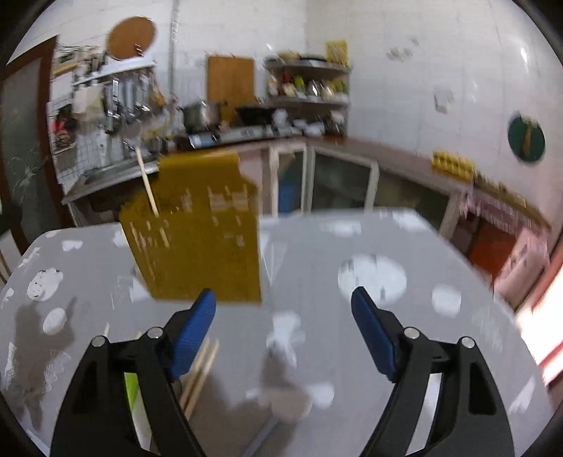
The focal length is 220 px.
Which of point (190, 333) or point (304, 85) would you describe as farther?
point (304, 85)

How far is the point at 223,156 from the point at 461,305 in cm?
39.6

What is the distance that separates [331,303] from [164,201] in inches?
9.87

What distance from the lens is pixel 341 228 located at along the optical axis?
39.9cm

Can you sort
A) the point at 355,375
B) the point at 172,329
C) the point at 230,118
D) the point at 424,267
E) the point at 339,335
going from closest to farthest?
the point at 172,329
the point at 355,375
the point at 339,335
the point at 424,267
the point at 230,118

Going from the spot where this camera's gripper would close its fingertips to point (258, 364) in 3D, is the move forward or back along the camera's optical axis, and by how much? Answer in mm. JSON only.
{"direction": "forward", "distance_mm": 60}

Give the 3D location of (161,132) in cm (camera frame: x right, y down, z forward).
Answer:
(-82.5, -67.6, 120.5)

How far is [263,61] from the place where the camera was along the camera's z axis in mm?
1451

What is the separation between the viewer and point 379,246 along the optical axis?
0.36 meters

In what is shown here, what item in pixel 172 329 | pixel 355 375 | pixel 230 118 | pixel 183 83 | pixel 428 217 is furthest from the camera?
pixel 230 118

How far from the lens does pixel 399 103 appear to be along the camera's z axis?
4.174 feet

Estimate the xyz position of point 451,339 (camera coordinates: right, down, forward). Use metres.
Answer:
(0.219, 0.140, 0.189)

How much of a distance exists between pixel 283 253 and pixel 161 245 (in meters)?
0.19

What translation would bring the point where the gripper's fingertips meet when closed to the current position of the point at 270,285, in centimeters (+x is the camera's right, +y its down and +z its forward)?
(-1.8, 3.7, 15.5)

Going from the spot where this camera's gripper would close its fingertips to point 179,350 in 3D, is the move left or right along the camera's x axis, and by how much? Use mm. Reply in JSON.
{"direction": "left", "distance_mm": 41}

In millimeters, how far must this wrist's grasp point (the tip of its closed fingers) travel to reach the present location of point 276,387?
120

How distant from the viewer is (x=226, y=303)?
0.25 m

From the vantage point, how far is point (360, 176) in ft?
4.04

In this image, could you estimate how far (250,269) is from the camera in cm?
22.4

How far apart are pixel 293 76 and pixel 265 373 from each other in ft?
6.53

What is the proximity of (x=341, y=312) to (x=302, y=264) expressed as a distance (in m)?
0.10

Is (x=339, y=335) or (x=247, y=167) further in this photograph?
(x=247, y=167)

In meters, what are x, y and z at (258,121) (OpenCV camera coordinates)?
(-0.158, -0.732, 1.322)

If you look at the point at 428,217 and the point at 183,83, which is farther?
the point at 183,83

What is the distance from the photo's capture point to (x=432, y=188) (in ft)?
2.96

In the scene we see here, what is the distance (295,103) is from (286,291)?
192.3 cm

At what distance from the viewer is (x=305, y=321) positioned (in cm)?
23.6
